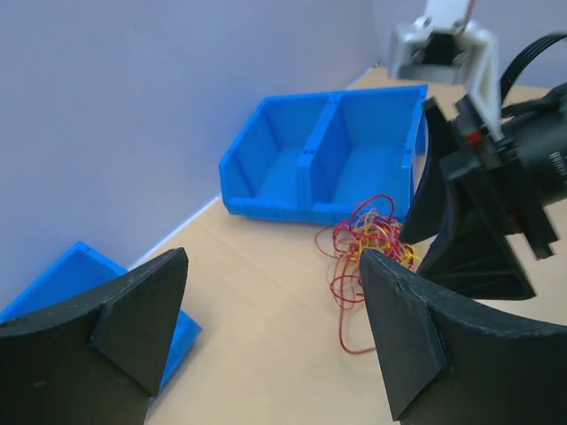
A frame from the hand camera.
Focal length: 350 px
distance from camera to the divided blue bin near 266,181? In centimetres, please.
It's 67.9 cm away.
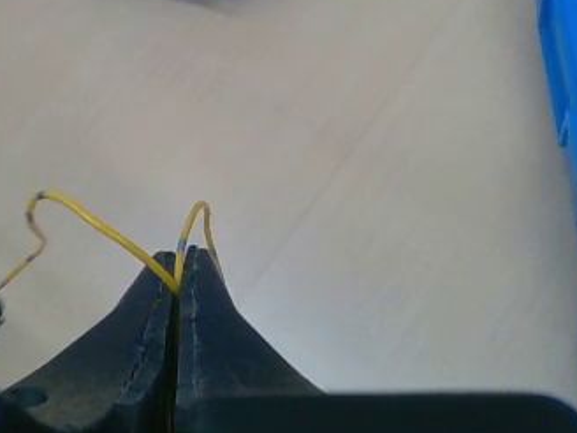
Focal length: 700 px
distance from camera to the spot at 37,168? In centimetres, please.
It's 42.4 cm away.
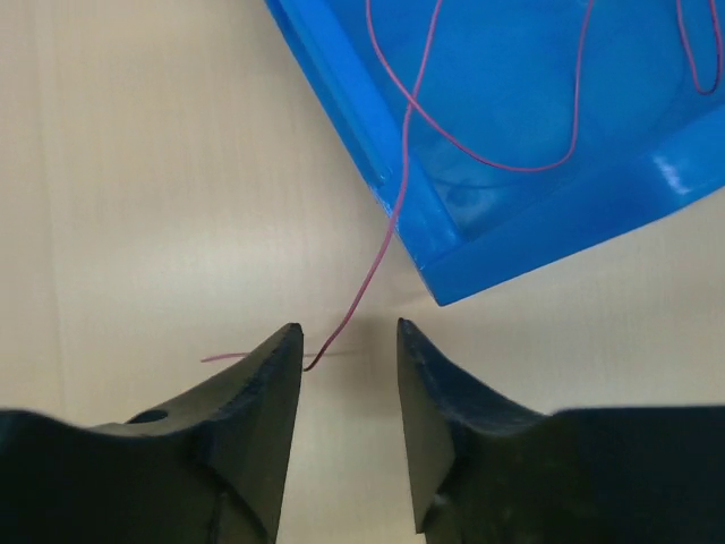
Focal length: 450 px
distance from camera to the spot at 378,368? In centimetres, please.
It's 18.9 cm away.
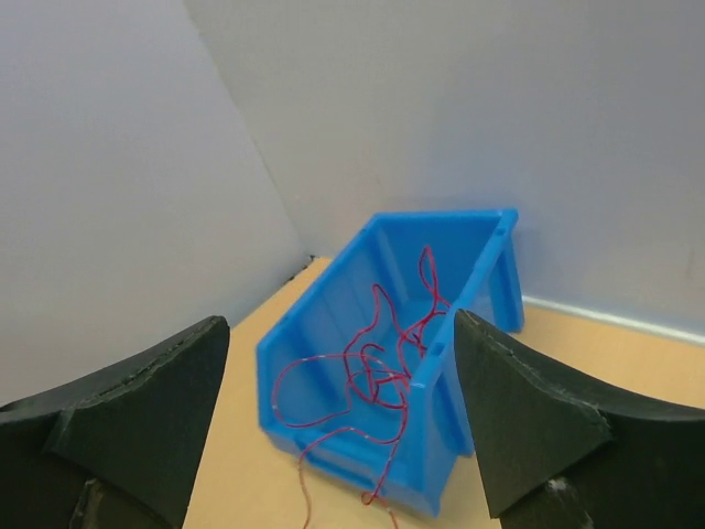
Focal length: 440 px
distance from camera to the spot at 345,308? In centimetres, please.
It's 41.6 cm away.
